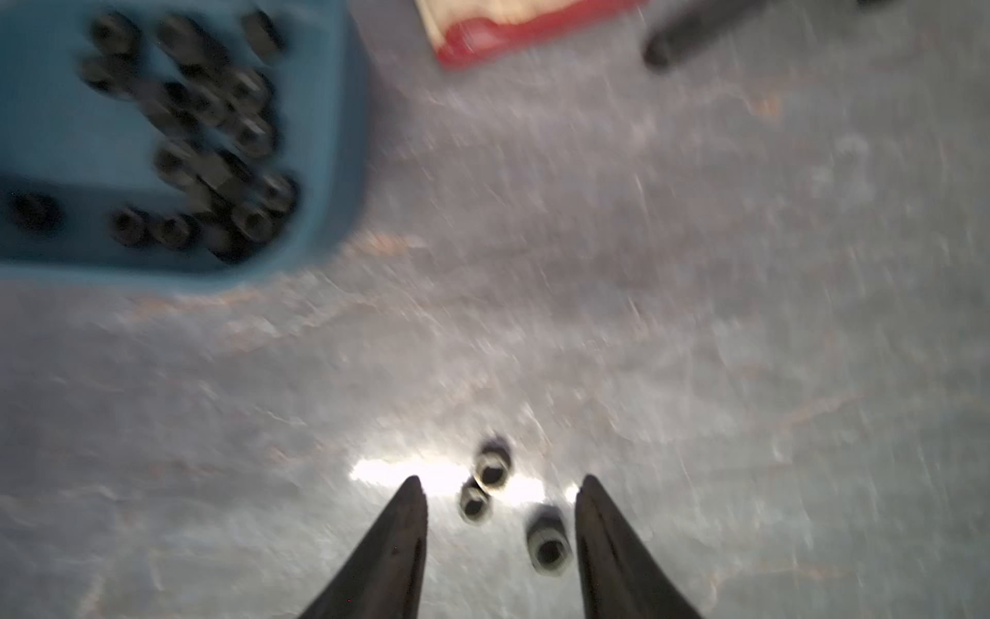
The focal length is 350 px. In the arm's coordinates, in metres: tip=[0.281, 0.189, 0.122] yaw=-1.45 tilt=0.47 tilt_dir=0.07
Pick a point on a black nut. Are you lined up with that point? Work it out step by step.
Black nut: pixel (259, 31)
Spot straight below the gripper: (492, 397)
Gap right in the image ≈ -0.124 m
Gap up in the image ≈ 0.184 m
Image right, in the arm's axes = (cos(yaw), sin(yaw)) = (cos(-1.45), sin(-1.45)) = (0.121, -0.993)
Image up, in the arm's axes = (-sin(yaw), cos(yaw)) = (0.993, 0.121)
Move = gap right × image right + gap up × image up = -0.124 × (0.121, -0.993) + 0.184 × (0.993, 0.121) = (0.168, 0.145) m
New position = tip + move = (0.281, 0.189) + (0.168, 0.145) = (0.449, 0.334) m
Distance to move = √(0.168² + 0.145²) = 0.222 m
Lined up (within 0.02 m)? 0.222 ≥ 0.02, so no
